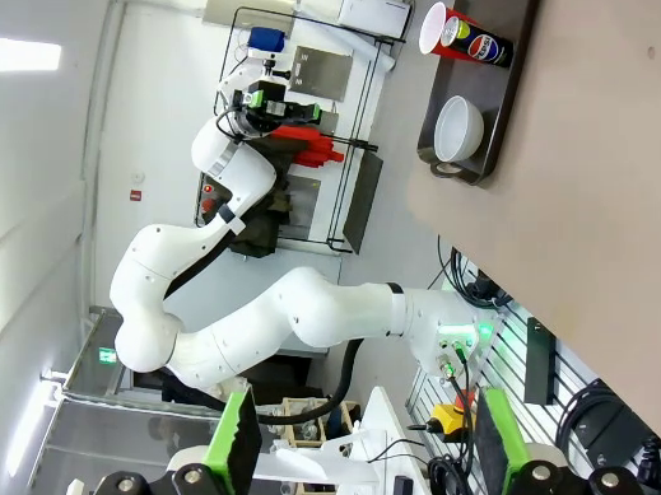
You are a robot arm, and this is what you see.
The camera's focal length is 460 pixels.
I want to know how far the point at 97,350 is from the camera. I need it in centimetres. 391.1 cm
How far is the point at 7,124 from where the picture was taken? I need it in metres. 2.378 m
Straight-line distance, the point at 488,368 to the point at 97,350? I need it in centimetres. 402.2 cm
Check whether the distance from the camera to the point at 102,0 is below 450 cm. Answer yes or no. Yes
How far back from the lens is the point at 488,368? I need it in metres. 0.862 m
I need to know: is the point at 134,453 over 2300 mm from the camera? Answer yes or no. Yes
